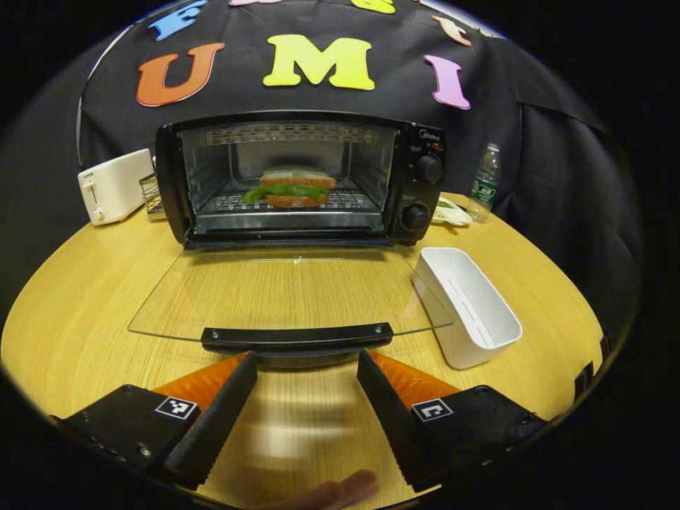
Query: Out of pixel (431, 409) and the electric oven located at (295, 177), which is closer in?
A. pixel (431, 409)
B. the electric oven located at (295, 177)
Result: A
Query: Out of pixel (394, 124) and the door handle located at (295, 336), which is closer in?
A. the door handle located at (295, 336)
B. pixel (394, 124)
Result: A
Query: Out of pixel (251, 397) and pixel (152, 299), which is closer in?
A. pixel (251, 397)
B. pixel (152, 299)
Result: A
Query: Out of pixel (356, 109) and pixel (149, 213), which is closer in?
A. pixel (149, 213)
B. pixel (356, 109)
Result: A
